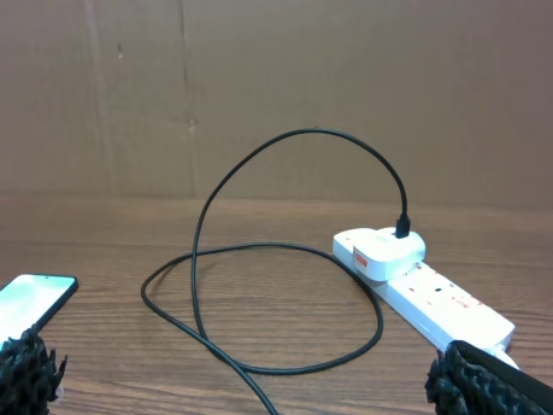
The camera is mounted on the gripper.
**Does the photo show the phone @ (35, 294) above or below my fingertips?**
above

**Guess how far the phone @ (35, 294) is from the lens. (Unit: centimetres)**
40.6

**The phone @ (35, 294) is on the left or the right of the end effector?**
left

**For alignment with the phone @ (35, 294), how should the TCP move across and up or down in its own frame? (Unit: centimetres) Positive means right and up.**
(-22.9, -17.3)

